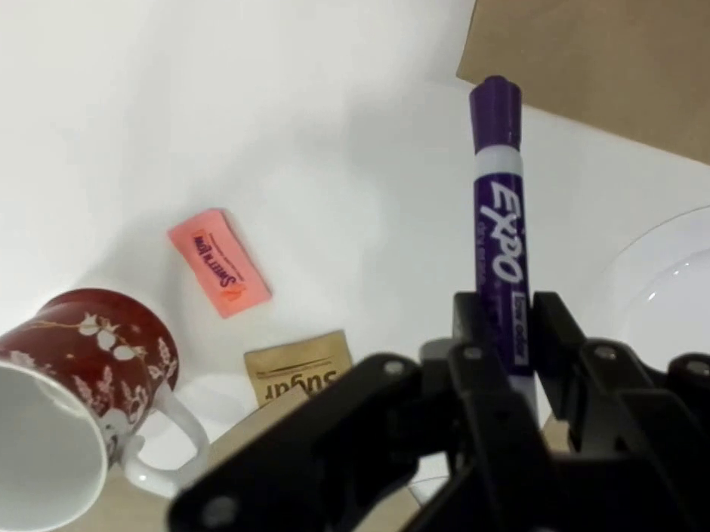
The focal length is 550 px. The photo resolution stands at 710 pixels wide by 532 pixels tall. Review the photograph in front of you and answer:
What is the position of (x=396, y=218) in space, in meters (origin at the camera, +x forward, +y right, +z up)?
(0.312, 0.024, 0.027)

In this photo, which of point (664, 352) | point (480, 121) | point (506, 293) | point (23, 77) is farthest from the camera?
point (664, 352)

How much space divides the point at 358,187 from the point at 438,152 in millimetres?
48

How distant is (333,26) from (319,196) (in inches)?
3.47

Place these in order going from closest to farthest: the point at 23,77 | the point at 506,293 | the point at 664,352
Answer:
the point at 506,293
the point at 23,77
the point at 664,352

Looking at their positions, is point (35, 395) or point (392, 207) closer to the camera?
point (392, 207)

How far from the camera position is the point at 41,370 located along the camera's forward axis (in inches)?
10.12

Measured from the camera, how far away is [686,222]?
30.1 centimetres

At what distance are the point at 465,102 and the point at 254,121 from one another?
4.43 inches

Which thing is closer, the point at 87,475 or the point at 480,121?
the point at 480,121

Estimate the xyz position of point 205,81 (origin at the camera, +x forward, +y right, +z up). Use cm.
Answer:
(29.8, -7.7, 9.6)

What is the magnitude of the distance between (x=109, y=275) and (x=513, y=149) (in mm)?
252

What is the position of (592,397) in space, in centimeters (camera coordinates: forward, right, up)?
(10.7, 4.8, -2.6)

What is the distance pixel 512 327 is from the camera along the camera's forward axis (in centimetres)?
15.6

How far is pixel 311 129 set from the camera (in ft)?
0.99

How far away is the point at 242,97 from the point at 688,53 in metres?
0.23

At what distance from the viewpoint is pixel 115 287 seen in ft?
1.10

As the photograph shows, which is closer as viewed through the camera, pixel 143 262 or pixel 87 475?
pixel 87 475

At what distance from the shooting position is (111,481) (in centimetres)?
37.8

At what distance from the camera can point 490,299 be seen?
6.35 inches

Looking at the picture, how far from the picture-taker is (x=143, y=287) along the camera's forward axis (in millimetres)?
336

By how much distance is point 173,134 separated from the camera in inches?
12.08

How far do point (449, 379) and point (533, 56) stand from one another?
0.720ft
